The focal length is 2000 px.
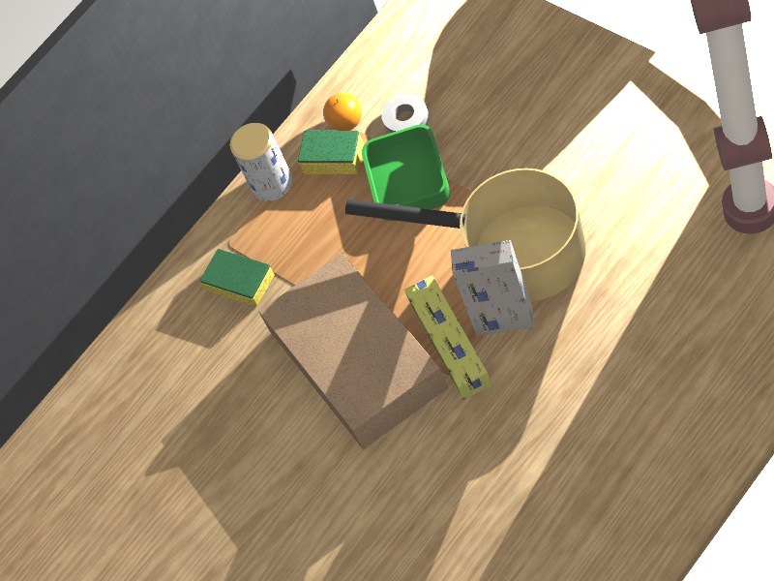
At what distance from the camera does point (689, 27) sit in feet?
13.691

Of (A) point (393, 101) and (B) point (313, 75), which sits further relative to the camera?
(B) point (313, 75)

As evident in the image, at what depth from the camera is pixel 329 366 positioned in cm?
280.7

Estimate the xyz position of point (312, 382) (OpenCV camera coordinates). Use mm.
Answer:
(-105, 131, 2831)

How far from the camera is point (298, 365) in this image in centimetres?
286.2

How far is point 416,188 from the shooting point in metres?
3.001

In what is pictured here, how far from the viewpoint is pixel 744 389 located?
8.911 ft

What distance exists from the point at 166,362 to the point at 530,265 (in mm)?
570

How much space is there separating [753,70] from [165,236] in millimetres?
1358

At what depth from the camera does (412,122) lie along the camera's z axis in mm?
3048

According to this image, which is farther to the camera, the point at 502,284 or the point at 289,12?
the point at 289,12

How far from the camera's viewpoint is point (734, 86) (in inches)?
102.38

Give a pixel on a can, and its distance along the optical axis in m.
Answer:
(261, 162), 2.964 m

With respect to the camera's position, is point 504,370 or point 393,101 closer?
point 504,370

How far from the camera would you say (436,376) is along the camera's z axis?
109.36 inches

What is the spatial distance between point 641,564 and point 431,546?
0.942ft

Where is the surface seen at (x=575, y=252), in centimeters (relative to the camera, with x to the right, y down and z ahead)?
(26.6, -5.4, 282.1)

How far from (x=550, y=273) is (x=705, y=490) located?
0.380 metres

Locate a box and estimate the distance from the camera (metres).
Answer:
(492, 288), 2.741 metres
